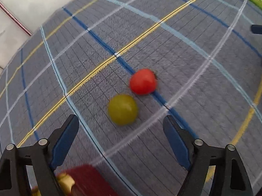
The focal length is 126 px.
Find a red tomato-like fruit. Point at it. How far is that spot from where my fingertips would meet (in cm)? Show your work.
Where the fingertips would meet: at (120, 114), depth ≈ 13.1 cm
Red tomato-like fruit: at (143, 81), depth ≈ 14.3 cm
Ahead = object depth − fingertip depth = 14.3 − 13.1 = 1.2 cm
Right of the fingertips ≈ 2.6 cm
Down from the fingertips ≈ -3.5 cm
Distance = √(ahead² + right² + down²) = √(1.2² + 2.6² + (-3.5)²) = 4.5 cm
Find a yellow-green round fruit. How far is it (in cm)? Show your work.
Pixel: (122, 109)
Edges: (119, 94), (125, 125)
Apparent size = √((125 − 119)² + (125 − 94)²) = 32 px
Actual size ≈ 3.6 cm
Distance from the camera = focal length × actual size / apparent size = 126 × 3.6 / 32 = 14.2 cm
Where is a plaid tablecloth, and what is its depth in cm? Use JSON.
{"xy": [161, 41], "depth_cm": 18.9}
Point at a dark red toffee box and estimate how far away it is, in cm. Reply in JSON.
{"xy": [97, 187], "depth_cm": 10.6}
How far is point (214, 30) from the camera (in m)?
0.169
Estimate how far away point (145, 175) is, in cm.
12.1
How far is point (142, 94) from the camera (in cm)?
16.3
